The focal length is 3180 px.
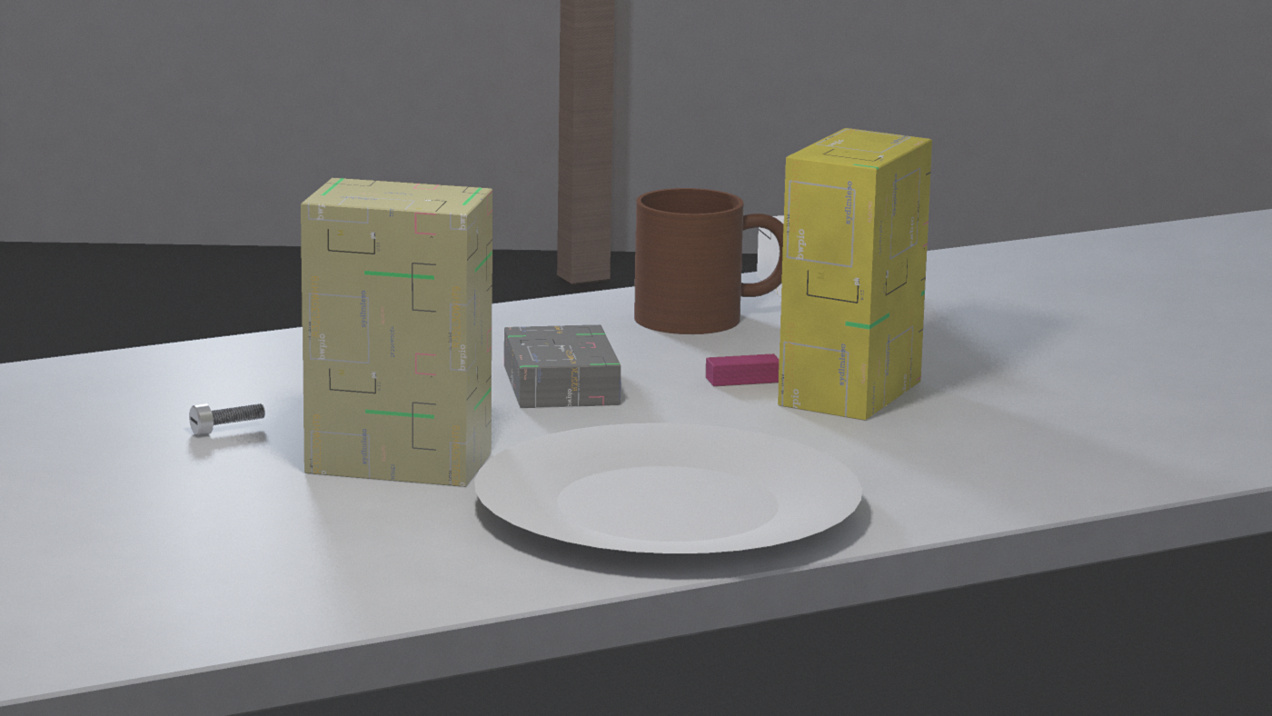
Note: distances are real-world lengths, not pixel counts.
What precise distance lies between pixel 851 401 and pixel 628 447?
0.170 metres

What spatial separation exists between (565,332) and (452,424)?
0.237 metres

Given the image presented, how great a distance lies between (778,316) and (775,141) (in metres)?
2.831

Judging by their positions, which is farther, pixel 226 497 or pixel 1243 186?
pixel 1243 186

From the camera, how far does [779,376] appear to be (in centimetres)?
203.5

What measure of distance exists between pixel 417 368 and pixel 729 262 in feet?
1.244

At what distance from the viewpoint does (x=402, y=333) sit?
1861mm

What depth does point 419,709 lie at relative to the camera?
334.9 cm

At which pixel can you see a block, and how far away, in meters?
(742, 370), 2.078 meters

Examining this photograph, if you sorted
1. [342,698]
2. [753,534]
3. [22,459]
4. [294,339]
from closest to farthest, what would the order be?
1. [753,534]
2. [22,459]
3. [294,339]
4. [342,698]

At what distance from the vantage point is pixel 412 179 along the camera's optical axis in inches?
199.16

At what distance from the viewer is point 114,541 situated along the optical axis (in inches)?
70.32

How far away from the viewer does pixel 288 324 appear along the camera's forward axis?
4.674 meters

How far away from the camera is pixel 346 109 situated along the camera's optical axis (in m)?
5.024

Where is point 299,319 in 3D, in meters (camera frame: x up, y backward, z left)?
(0.057, -4.702, 0.497)

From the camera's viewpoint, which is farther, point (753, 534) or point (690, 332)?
point (690, 332)

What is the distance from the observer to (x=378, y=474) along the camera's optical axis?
189.0 cm

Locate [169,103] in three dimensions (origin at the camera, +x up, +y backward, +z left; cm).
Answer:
(40.2, -501.9, 73.6)

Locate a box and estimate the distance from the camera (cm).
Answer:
(561, 366), 202.2 cm
